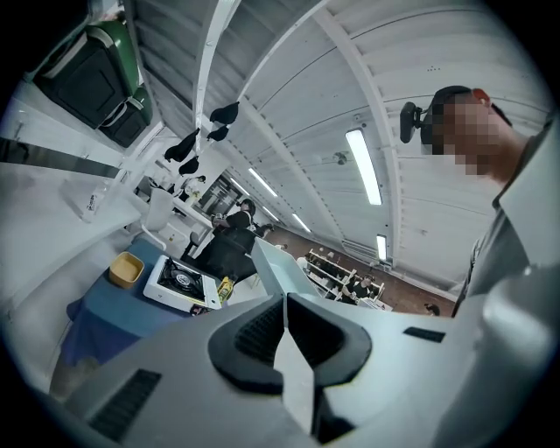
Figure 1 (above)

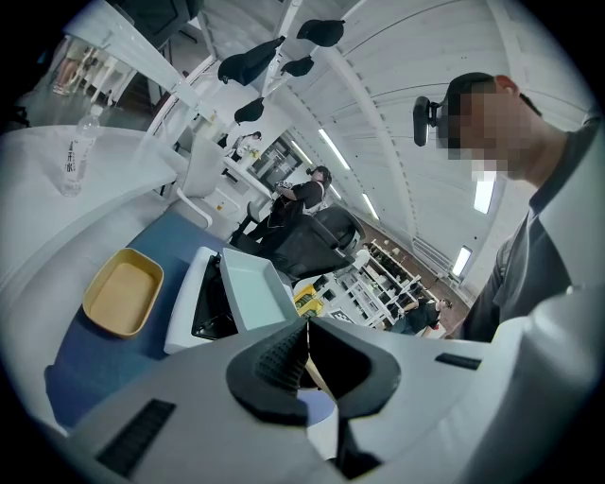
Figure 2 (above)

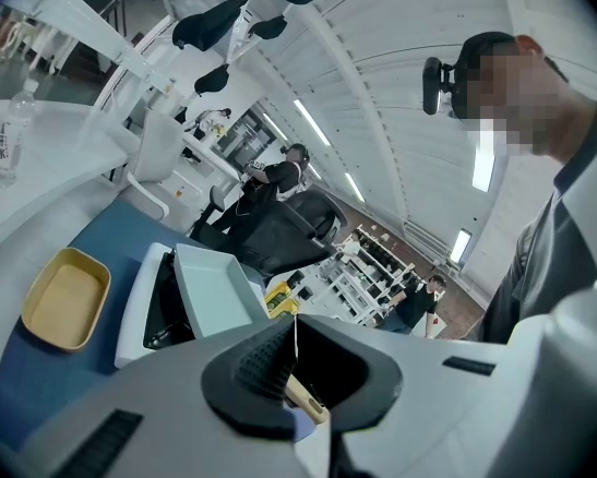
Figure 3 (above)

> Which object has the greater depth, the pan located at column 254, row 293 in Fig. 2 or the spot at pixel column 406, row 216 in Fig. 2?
the spot at pixel column 406, row 216 in Fig. 2
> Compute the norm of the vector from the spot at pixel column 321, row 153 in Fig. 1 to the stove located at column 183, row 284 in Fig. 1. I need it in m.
2.51 m
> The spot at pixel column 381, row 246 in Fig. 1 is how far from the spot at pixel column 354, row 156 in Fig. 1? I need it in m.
2.18 m
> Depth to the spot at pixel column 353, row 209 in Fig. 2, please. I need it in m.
4.81 m
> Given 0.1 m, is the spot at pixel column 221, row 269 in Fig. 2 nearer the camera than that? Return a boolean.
false
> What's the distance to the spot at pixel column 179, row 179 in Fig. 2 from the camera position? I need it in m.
0.64 m
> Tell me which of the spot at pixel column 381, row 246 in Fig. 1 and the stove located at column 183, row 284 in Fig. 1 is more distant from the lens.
the spot at pixel column 381, row 246 in Fig. 1
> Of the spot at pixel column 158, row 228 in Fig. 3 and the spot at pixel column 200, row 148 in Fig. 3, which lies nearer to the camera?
the spot at pixel column 158, row 228 in Fig. 3
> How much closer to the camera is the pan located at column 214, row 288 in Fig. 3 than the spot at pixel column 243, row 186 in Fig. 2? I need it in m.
3.20 m
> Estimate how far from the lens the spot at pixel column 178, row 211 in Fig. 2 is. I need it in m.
0.70 m
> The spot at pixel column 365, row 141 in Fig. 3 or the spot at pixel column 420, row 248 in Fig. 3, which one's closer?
the spot at pixel column 365, row 141 in Fig. 3
